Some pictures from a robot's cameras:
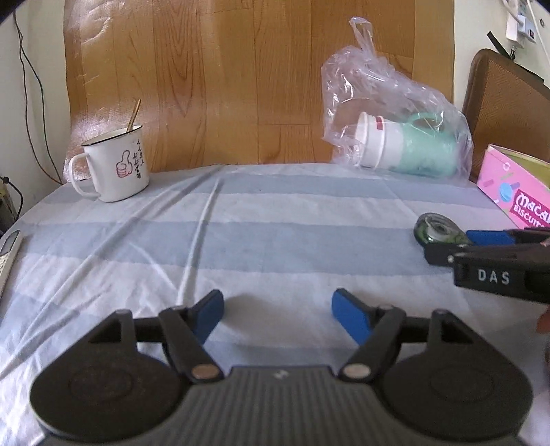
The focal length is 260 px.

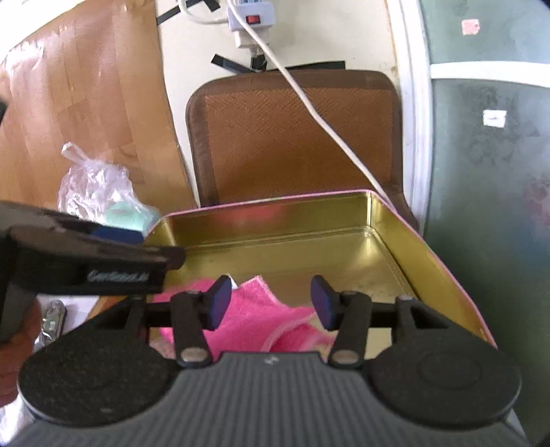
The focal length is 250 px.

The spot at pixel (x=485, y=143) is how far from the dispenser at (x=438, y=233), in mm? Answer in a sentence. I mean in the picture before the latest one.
The distance separating the dispenser at (x=438, y=233) and the spot at pixel (x=485, y=143) is roughly 360 millimeters.
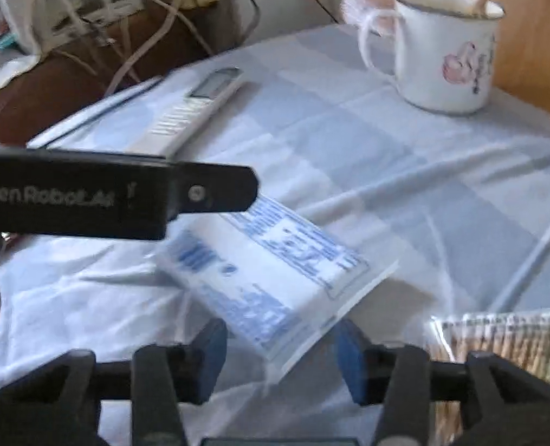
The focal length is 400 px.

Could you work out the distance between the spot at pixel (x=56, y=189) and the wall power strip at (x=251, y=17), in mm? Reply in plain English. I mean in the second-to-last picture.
Straight-line distance, the spot at pixel (x=56, y=189) to the wall power strip at (x=251, y=17): 550 millimeters.
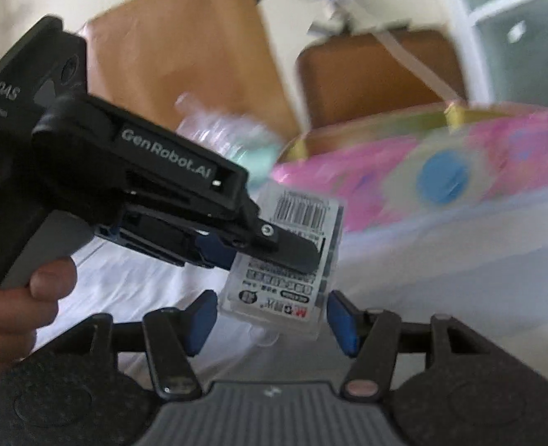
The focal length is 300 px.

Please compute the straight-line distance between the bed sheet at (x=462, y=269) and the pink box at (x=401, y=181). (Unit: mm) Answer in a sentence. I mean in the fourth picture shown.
Measured point to point, the bed sheet at (x=462, y=269) and the pink box at (x=401, y=181) are 89 millimeters apart.
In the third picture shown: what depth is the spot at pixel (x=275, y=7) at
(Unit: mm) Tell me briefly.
The depth of the spot at pixel (x=275, y=7) is 571 millimeters.
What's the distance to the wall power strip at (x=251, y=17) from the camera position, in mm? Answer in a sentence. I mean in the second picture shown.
The scene depth at the wall power strip at (x=251, y=17) is 264 millimeters.
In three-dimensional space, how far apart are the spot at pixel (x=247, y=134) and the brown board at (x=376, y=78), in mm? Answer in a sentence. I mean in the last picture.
The actual distance between the spot at pixel (x=247, y=134) and the brown board at (x=376, y=78) is close to 282 millimeters.
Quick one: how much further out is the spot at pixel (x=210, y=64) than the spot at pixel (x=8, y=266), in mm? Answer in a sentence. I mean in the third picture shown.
Subtracting the depth of the spot at pixel (x=8, y=266) from that of the spot at pixel (x=210, y=64) gives 161 millimeters.
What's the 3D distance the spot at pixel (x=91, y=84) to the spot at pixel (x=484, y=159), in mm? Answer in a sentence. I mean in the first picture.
Measured point to point, the spot at pixel (x=91, y=84) and the spot at pixel (x=484, y=159) are 705 millimeters apart.
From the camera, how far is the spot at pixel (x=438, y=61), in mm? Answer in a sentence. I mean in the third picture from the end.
Seen from the camera, the spot at pixel (x=438, y=61) lies at a depth of 248 millimeters.
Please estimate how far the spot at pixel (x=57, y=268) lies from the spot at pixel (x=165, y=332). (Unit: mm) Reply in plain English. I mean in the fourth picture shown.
Straight-line distance, the spot at pixel (x=57, y=268) to the spot at pixel (x=165, y=332): 67 millimeters.
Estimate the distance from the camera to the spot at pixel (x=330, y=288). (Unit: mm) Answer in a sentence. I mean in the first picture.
The spot at pixel (x=330, y=288) lies at roughly 172 millimeters from the camera.
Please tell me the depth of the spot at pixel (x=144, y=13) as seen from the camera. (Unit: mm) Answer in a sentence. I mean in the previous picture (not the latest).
The scene depth at the spot at pixel (x=144, y=13) is 509 millimeters.
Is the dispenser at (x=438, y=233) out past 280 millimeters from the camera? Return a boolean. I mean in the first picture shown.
false
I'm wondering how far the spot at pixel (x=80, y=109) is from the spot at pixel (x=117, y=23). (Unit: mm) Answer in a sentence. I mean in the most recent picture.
A string stretched from the spot at pixel (x=117, y=23) to the spot at pixel (x=80, y=109) would measure 716 millimeters.
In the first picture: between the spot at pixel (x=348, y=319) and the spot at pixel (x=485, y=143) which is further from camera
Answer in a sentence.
Between the spot at pixel (x=348, y=319) and the spot at pixel (x=485, y=143), the object deeper in the scene is the spot at pixel (x=485, y=143).
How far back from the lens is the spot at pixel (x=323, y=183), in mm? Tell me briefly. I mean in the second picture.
The spot at pixel (x=323, y=183) sits 424 millimeters from the camera.
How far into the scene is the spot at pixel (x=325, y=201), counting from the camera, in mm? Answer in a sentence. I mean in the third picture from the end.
The distance from the camera to the spot at pixel (x=325, y=201) is 340 millimeters.
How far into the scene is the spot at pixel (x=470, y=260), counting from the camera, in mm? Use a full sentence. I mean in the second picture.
The camera's distance to the spot at pixel (x=470, y=260) comes out to 272 millimeters.
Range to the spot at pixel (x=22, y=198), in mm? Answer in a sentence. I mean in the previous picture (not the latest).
The spot at pixel (x=22, y=198) lies at roughly 87 millimeters from the camera.
